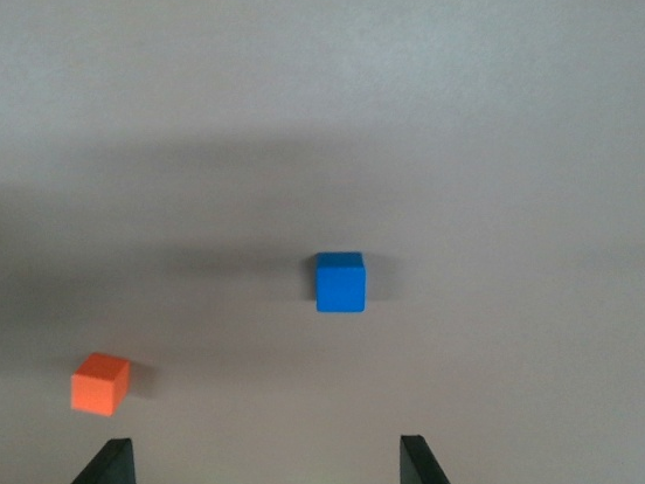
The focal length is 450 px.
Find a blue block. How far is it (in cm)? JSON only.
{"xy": [340, 282], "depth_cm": 45.6}
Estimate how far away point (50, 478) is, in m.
0.653
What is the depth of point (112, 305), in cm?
53.9
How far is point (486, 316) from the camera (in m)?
0.511
